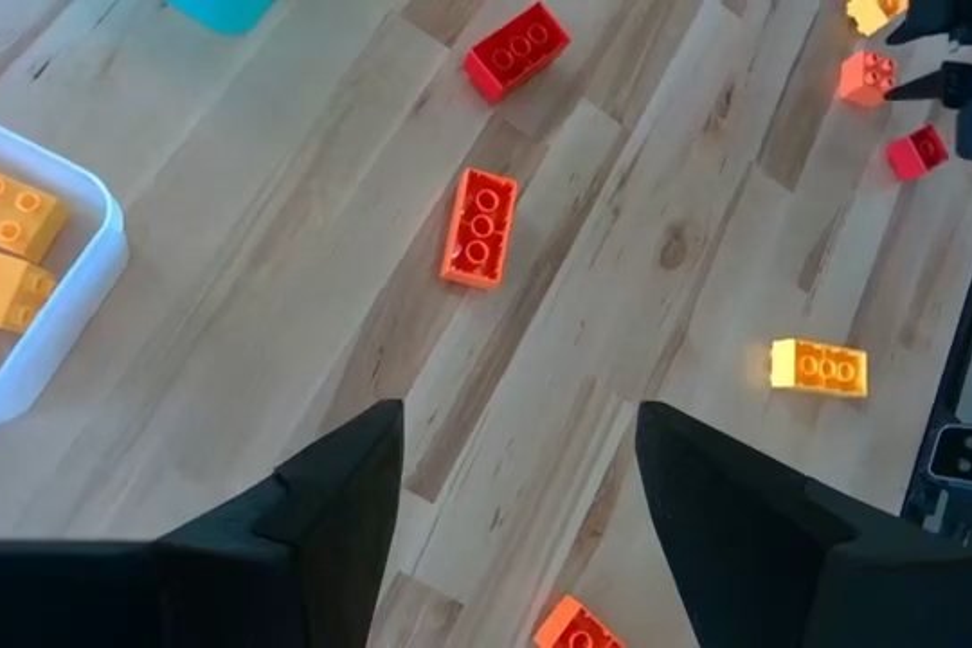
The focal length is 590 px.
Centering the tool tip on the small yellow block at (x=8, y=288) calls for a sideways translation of 0.221 m left.
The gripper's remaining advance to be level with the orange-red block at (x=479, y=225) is 0.252 m.
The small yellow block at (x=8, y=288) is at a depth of 0.258 m.
